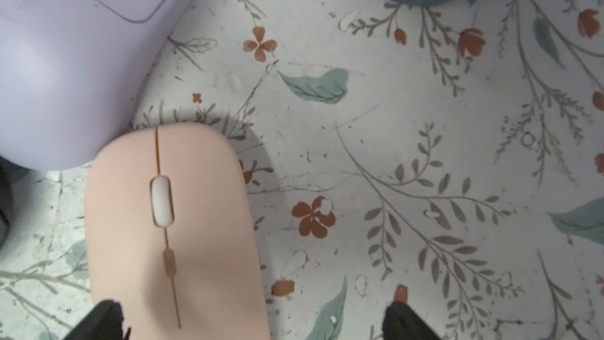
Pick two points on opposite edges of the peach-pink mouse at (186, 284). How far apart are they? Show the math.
True size ≈ 5.9 cm
Edge pixels: (93, 298), (260, 273)
Apparent size = sqrt((260 - 93)^2 + (298 - 273)^2) = 169 px
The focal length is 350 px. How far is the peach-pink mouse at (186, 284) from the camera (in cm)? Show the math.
Depth = focal length * true size / apparent size = 350 * 5.9 / 169 = 12.2 cm
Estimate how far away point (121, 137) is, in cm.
12.5
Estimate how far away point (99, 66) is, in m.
0.10
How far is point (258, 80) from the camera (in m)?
0.14
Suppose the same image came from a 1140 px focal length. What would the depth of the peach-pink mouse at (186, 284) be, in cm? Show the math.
Depth = focal length * true size / apparent size = 1140 * 5.9 / 169 = 39.8 cm
